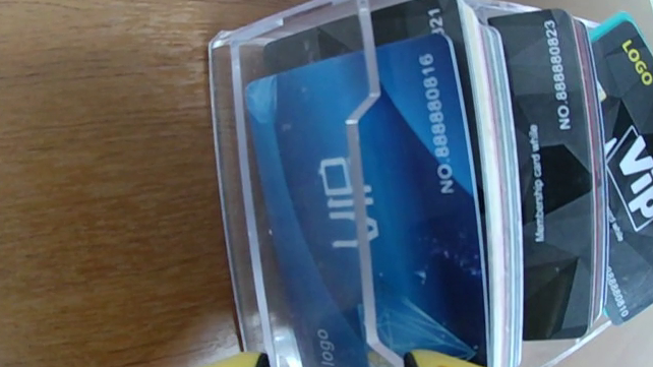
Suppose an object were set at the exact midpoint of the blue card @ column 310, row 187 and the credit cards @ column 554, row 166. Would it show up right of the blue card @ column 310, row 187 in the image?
yes

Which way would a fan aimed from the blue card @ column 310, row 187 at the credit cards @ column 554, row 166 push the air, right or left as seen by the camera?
right

